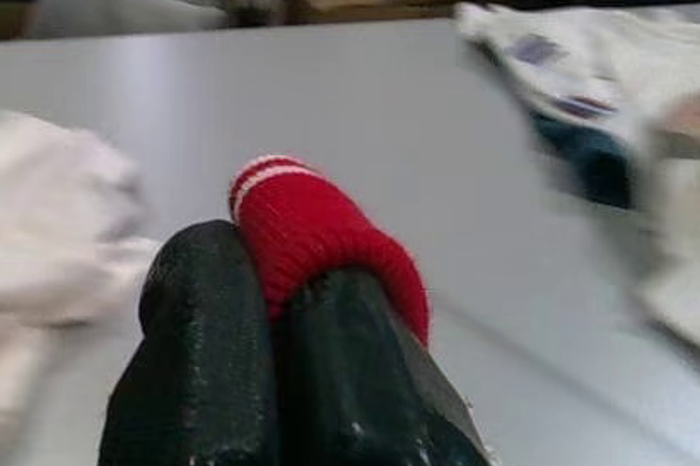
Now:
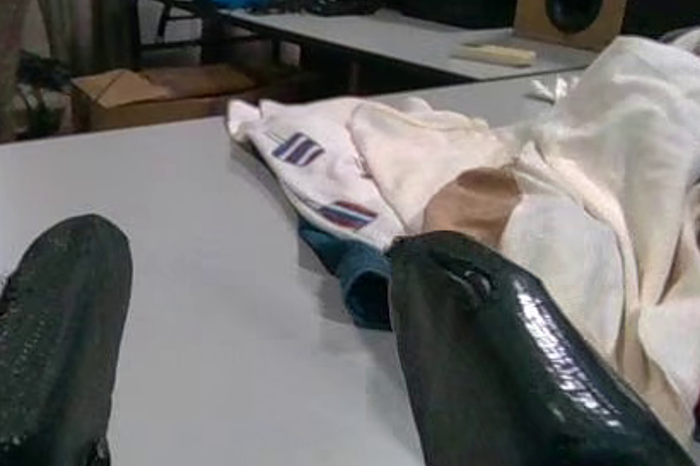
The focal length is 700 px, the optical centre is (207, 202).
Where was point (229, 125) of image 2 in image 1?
[457, 25]
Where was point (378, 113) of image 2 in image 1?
[621, 23]
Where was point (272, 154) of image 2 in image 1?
[505, 53]
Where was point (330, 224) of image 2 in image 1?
[564, 114]
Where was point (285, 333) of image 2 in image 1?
[515, 200]
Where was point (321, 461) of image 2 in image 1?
[546, 294]
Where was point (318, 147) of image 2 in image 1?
[554, 49]
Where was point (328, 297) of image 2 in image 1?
[556, 178]
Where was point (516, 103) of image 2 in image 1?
out of view
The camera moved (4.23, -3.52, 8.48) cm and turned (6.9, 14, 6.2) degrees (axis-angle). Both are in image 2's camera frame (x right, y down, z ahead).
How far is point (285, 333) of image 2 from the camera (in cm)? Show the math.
In image 1: (515, 200)
Lens distortion: small
Corrected for the turn = (515, 200) rotated by (-6.9, -14, -6.2) degrees = (331, 260)
Disparity in y = 260 − 333 = -73 px
Pixels from centre = 260 − 202 = 58 px
Depth = (focal length × move down − pixels from centre × move ahead) / disparity = (700 × (-3.52) − 58 × 8.48) / (-73) = (-2464 − 491.84) / (-73) = -2955.84 / (-73) = 40.5 cm
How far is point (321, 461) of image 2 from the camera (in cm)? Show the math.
In image 1: (546, 294)
Lens distortion: small
Corrected for the turn = (546, 294) rotated by (-6.9, -14, -6.2) degrees = (370, 344)
Disparity in y = 344 − 461 = -117 px
Pixels from centre = 344 − 202 = 142 px
Depth = (focal length × move down − pixels from centre × move ahead) / disparity = (700 × (-3.52) − 142 × 8.48) / (-117) = (-2464 − 1204.16) / (-117) = -3668.16 / (-117) = 31.4 cm
